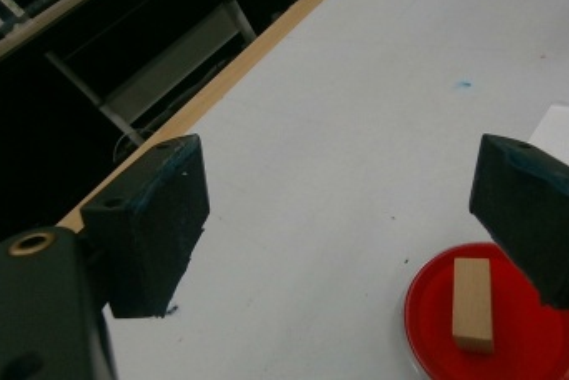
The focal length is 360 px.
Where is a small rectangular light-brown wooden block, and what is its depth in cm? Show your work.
Pixel: (471, 332)
Edges: (473, 259), (473, 350)
Apparent size = 350 − 259 = 91 px
True size ≈ 3.8 cm
Distance = focal length × true size ÷ apparent size = 360 × 3.8 ÷ 91 = 15.0 cm
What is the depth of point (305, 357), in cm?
20.2
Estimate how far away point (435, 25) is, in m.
0.358
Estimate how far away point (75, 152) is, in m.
1.499
